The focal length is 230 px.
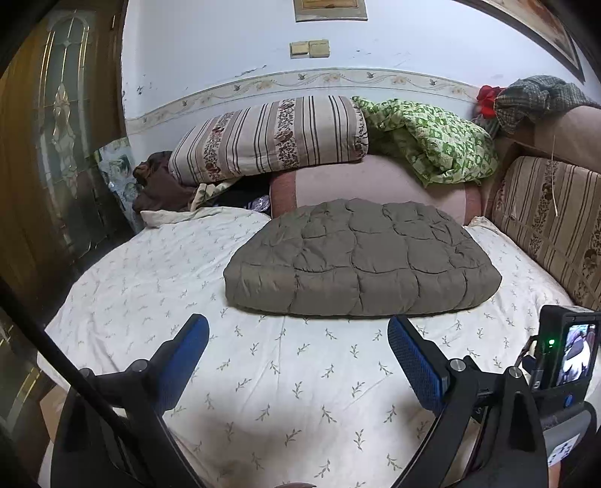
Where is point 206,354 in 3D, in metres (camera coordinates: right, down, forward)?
(-0.146, 0.162, 0.317)

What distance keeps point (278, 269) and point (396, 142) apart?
2.247 ft

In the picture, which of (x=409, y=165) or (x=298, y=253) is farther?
(x=409, y=165)

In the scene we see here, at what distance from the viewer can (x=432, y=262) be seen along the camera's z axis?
1.161ft

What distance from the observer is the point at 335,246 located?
15.53 inches

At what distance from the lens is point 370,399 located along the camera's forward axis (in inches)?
9.49

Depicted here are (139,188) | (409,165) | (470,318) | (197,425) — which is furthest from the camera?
(139,188)

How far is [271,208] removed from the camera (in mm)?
846

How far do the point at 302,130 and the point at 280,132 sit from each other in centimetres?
7.7

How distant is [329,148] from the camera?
706 millimetres

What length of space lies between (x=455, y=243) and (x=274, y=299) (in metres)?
0.383

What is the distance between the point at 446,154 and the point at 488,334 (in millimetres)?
529

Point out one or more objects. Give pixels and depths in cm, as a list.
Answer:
- grey-brown quilted padded garment [360, 258]: 36.7 cm
- pink bolster [375, 180]: 72.0 cm

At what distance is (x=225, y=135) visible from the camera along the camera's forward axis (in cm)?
76.1

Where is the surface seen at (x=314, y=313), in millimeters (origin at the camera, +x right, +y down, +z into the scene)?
(25, 102, 374)

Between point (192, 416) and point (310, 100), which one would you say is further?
point (310, 100)

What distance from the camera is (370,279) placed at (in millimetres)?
346

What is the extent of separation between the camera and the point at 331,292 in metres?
0.352
